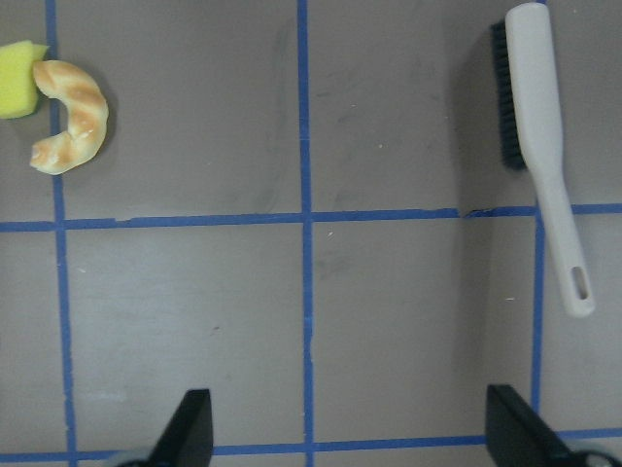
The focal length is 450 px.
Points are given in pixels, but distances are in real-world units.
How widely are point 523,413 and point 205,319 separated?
376 mm

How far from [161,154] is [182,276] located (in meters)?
0.124

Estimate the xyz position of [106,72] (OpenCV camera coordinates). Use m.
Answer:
(-0.206, -0.154, 0.438)

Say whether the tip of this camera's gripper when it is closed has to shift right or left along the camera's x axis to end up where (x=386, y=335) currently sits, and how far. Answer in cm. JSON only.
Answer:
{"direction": "right", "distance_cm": 6.1}

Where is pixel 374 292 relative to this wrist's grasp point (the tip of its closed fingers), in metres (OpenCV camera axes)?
(0.048, 0.003, 0.300)

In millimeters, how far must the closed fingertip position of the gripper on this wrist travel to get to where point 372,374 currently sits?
323

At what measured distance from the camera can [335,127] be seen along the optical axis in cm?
44.6

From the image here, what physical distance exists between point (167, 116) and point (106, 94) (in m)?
0.063

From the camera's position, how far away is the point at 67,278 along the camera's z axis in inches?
17.69

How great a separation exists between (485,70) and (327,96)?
160mm

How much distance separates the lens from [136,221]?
448 mm

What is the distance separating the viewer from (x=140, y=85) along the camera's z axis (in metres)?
0.439

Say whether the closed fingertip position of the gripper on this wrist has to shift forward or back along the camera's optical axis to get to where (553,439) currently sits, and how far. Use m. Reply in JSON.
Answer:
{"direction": "back", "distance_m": 0.047}

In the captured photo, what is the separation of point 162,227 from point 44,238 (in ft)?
0.388

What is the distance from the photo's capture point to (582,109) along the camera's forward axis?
1.483 ft

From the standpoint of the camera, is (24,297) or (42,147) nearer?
(42,147)

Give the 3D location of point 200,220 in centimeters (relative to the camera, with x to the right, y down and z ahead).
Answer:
(-11.6, -1.0, 44.9)

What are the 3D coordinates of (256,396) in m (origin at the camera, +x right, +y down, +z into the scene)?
(-0.063, 0.171, 0.464)

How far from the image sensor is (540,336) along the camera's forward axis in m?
0.469

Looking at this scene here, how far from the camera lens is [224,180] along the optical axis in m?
0.447

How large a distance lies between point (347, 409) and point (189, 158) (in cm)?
30.3

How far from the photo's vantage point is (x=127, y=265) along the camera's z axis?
45.0 centimetres

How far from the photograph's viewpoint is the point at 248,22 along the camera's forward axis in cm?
43.6
